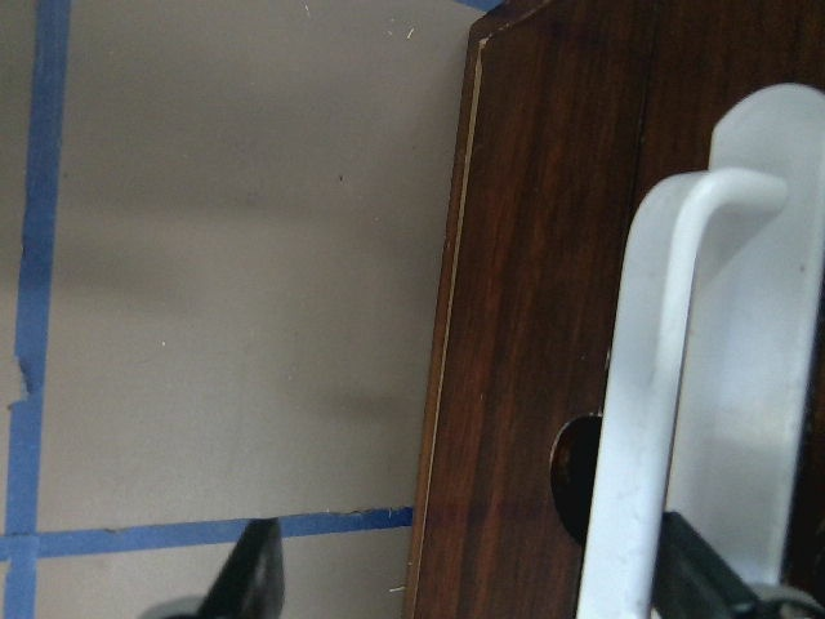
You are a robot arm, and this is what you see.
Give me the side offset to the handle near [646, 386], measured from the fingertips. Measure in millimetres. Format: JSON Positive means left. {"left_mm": -34}
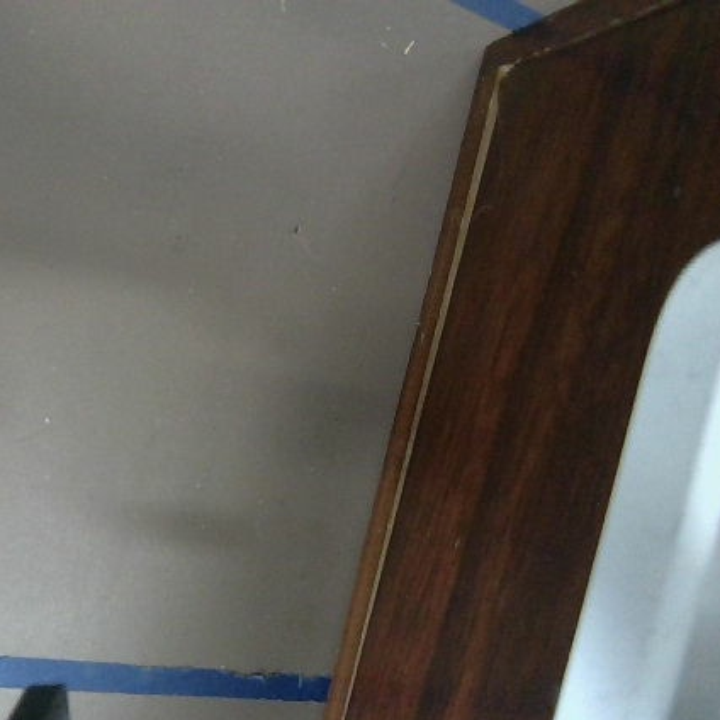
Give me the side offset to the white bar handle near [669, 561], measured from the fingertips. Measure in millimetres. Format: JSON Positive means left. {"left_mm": -57}
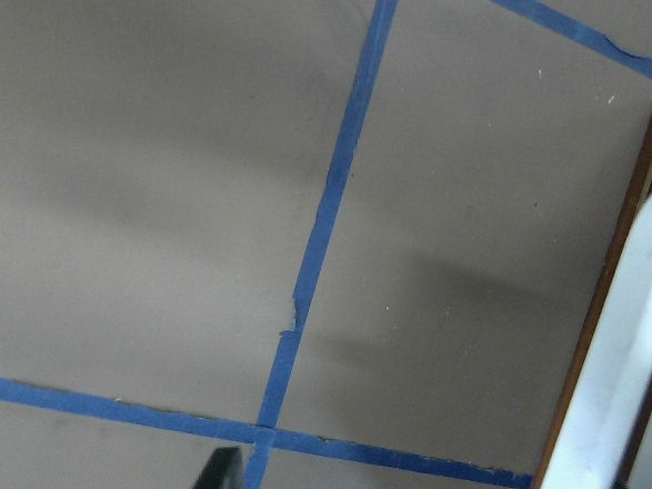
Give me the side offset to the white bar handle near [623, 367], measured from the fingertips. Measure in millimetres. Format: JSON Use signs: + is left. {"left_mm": -65}
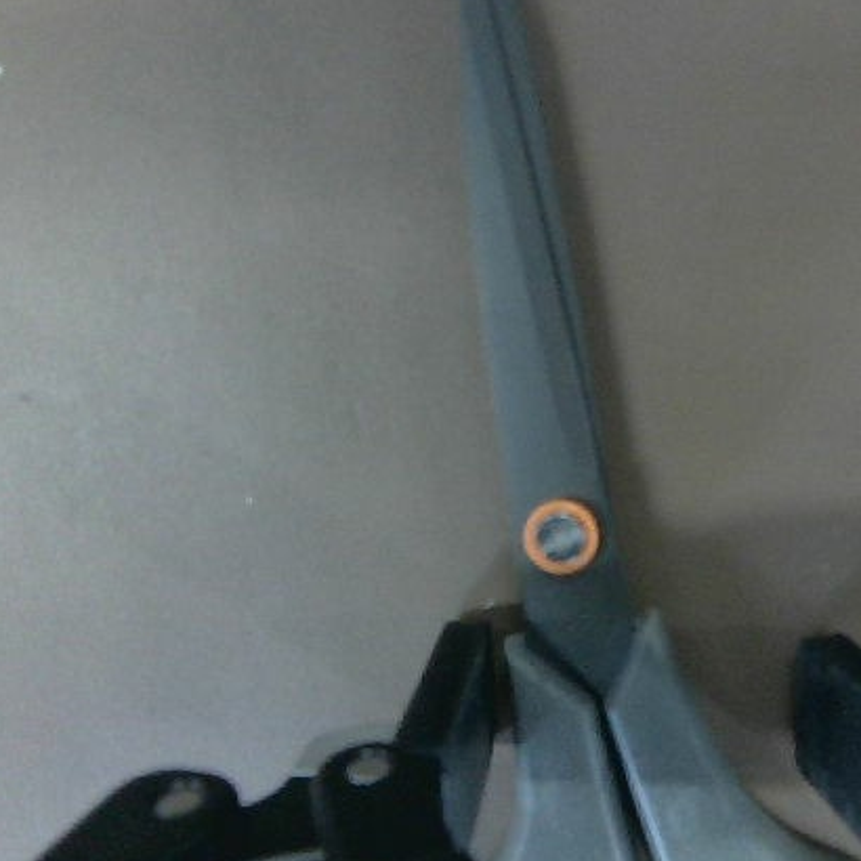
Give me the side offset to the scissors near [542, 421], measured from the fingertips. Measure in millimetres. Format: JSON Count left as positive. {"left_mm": 16}
